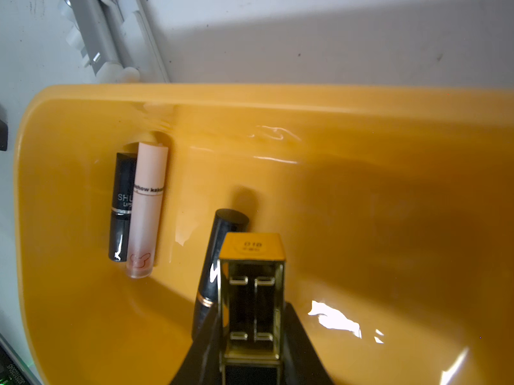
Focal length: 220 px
breadth of the pale pink tube at pixel 152,153: 19 millimeters
the black tube at pixel 231,221 camera range: 121 millimeters
the pale pink tube at pixel 152,153 max extent: 91 millimeters
